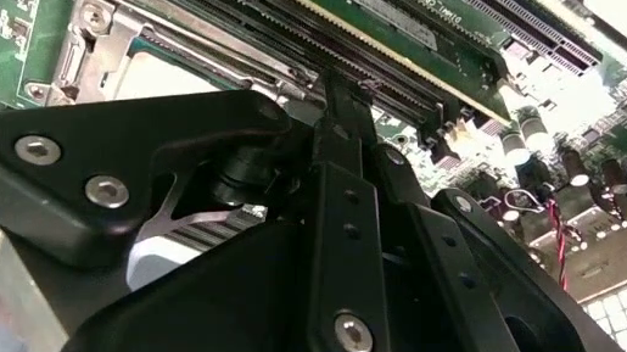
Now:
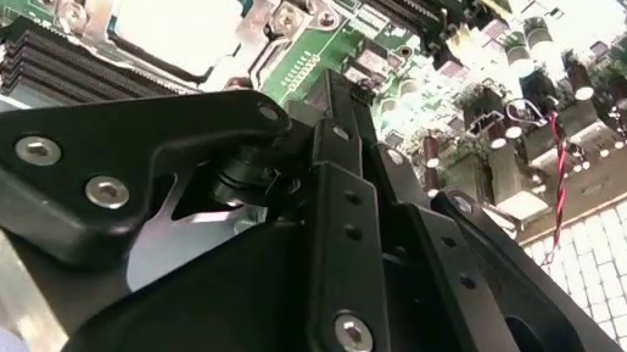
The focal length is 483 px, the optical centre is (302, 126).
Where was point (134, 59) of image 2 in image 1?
hidden
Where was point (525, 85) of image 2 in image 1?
[520, 171]
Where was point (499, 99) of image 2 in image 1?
[495, 181]
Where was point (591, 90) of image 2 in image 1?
[585, 177]
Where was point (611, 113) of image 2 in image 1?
[605, 194]
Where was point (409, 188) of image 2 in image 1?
on the gripper
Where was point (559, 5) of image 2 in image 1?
[551, 97]
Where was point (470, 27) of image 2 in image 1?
[466, 120]
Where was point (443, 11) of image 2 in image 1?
[439, 105]
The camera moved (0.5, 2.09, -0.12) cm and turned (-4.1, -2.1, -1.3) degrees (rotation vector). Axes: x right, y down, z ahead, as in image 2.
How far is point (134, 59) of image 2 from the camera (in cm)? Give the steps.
Match in image 1: hidden, so can't triangulate
Estimated depth ≈ 19.7 cm
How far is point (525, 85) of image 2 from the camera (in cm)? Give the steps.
Match in image 1: (520, 171)
Lens distortion: small
With the camera's turn undone = (520, 171) rotated by (4.1, 2.1, 1.3) degrees = (540, 142)
Shift in y = 142 - 85 = 57 px
Pixels from centre = 142 - 126 = 16 px
Depth = (focal length * move down - pixels from centre * move ahead) / shift = (483 * 2.09 - 16 * (-0.12)) / 57 = (1009.47 - (-1.92)) / 57 = 1011.39 / 57 = 17.7 cm
